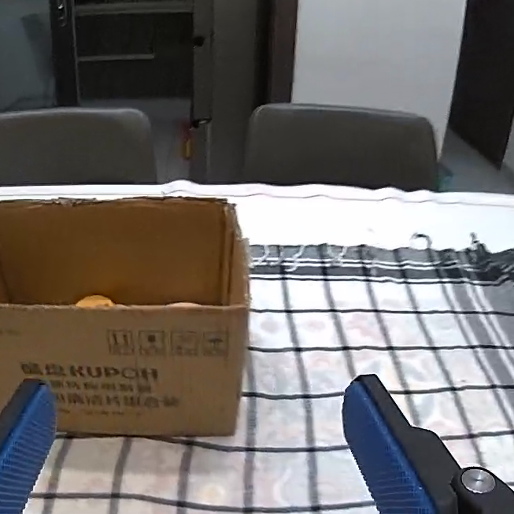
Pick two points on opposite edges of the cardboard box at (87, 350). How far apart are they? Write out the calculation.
Actual span ≈ 20.3 cm
Endpoints: (87, 201), (87, 434)
Span in the image = 434 − 201 = 233 px
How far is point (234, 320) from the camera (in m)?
0.311
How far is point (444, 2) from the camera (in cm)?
129.4
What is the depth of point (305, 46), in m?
1.406
